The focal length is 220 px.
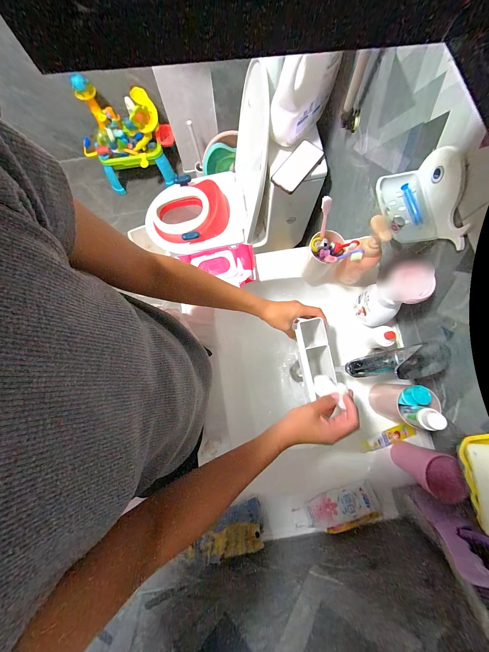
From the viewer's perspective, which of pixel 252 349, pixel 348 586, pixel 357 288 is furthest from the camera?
pixel 252 349

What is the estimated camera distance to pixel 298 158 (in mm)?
618

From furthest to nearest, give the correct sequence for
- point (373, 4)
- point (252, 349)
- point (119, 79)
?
point (119, 79) → point (252, 349) → point (373, 4)

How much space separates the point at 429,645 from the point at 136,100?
1.867 m

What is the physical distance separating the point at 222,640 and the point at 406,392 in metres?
0.426

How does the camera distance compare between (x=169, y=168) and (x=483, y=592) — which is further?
(x=169, y=168)

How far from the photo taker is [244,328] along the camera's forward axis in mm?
644

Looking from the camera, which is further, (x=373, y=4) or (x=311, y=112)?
(x=311, y=112)

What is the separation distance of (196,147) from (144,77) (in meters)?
0.336

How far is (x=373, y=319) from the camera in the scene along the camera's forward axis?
46.7 centimetres

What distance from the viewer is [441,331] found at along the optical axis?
0.392 meters

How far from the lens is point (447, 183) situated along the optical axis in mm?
338

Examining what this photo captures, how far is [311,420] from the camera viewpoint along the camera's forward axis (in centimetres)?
33.4

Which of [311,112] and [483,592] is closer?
[483,592]

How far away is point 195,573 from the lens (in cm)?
38.0

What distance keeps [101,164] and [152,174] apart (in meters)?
0.267

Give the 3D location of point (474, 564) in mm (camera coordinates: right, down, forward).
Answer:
(273, 284, 265)

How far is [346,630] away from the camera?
272mm

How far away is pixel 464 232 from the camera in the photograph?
1.054 ft

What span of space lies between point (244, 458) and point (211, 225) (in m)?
0.847

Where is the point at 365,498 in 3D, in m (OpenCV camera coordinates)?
(0.232, 0.331, 0.428)

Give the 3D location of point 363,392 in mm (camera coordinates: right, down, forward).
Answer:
(253, 143, 474)

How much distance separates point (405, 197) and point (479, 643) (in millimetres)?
584
